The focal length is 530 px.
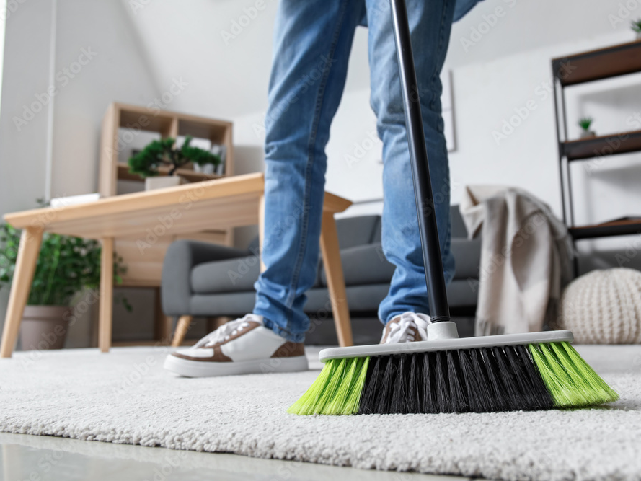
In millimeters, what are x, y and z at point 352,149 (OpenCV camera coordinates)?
(201, -559, 3249)

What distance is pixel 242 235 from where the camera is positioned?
3.77 meters

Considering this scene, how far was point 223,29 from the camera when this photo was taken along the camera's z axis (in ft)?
11.5

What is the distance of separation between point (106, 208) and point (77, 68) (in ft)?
7.95

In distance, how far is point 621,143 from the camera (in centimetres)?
229

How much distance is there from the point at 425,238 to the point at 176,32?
3.57 m

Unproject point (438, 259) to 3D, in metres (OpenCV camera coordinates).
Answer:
(0.12, 0.02, 0.54)

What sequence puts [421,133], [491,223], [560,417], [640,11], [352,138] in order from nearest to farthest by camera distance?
[560,417] → [421,133] → [491,223] → [640,11] → [352,138]

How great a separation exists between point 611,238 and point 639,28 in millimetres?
941

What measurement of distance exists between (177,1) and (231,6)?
384mm

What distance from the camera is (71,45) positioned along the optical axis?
11.3ft

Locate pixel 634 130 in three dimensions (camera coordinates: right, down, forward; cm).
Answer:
(148, -52, 245)

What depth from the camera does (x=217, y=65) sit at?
146 inches

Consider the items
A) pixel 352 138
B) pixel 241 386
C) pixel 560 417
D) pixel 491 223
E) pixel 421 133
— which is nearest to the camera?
pixel 560 417

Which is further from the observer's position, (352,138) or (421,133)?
(352,138)

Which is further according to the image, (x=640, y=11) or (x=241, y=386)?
(x=640, y=11)

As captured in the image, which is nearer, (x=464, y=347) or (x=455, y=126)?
(x=464, y=347)

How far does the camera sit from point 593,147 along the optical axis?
2.30m

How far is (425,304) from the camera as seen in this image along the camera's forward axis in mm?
744

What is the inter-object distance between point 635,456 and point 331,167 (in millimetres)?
3079

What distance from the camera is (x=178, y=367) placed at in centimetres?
84

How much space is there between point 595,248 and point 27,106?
3.19m

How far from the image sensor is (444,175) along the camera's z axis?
2.64ft
